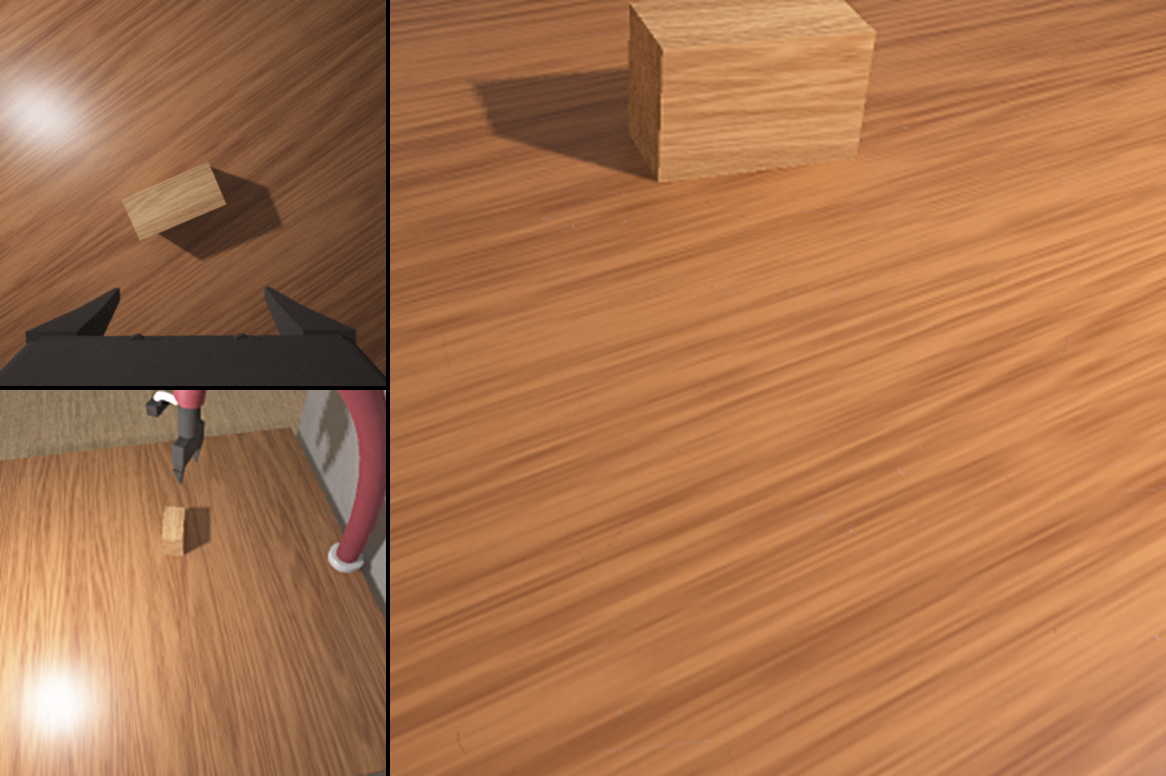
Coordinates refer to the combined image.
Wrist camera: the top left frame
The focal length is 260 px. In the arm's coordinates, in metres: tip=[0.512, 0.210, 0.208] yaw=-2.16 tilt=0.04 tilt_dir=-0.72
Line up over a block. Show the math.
Block: at (174, 201)
Spot straight below the gripper: (193, 220)
Offset right in the image ≈ -0.023 m
Offset up in the image ≈ 0.035 m
Image right, in the arm's axes = (cos(yaw), sin(yaw)) = (cos(-2.16), sin(-2.16)) = (-0.556, -0.831)
Image up, in the arm's axes = (-sin(yaw), cos(yaw)) = (0.831, -0.556)
Move = offset right * image right + offset up * image up = -0.023 * (-0.556, -0.831) + 0.035 * (0.831, -0.556) = (0.042, 0.000) m
New position = tip + move = (0.512, 0.210) + (0.042, 0.000) = (0.554, 0.210) m
Length of the move = sqrt(0.042^2 + 0.000^2) = 0.042 m
Lined up before the move (within 0.02 m)? 0.042 >= 0.02, so no
